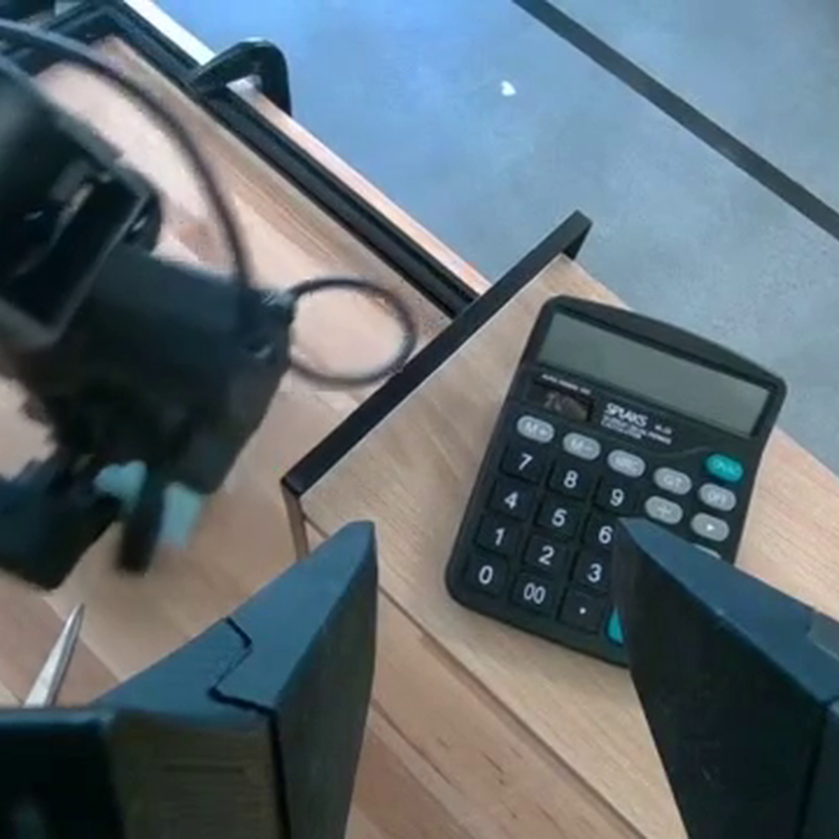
[INFO] required lateral move for the black calculator @ <623, 488>: Right.
